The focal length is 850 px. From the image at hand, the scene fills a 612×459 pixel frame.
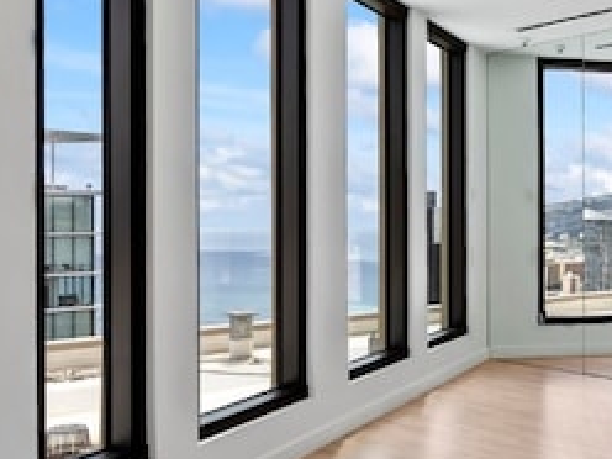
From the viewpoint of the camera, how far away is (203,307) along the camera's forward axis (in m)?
4.77

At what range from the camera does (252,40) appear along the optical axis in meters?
5.47

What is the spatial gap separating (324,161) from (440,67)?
310cm

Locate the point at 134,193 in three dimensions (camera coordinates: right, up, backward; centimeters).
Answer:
(-77, 17, -425)

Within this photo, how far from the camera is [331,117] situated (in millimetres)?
5859

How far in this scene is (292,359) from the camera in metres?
5.65

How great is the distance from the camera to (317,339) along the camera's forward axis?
18.7 ft

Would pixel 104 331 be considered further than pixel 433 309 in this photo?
No

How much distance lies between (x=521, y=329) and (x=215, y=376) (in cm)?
447

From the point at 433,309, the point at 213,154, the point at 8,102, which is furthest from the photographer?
the point at 433,309

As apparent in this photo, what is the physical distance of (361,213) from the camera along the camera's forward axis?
6747mm

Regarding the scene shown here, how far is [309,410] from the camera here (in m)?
5.61

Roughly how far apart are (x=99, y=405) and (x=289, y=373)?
1.60m

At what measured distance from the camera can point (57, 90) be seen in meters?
4.00

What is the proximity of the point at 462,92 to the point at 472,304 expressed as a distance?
215cm

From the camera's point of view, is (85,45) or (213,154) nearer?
(85,45)

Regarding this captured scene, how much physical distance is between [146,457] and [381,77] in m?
3.96

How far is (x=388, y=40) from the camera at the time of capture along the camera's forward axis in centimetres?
719

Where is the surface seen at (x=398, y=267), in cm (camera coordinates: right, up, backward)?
(79, -32, -719)

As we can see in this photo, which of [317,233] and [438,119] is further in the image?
[438,119]

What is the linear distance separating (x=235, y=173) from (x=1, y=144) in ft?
5.98

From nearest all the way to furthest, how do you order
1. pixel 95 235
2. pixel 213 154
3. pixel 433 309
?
pixel 95 235 < pixel 213 154 < pixel 433 309

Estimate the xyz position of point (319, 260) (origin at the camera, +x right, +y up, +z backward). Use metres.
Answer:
(0.11, -0.20, -5.74)
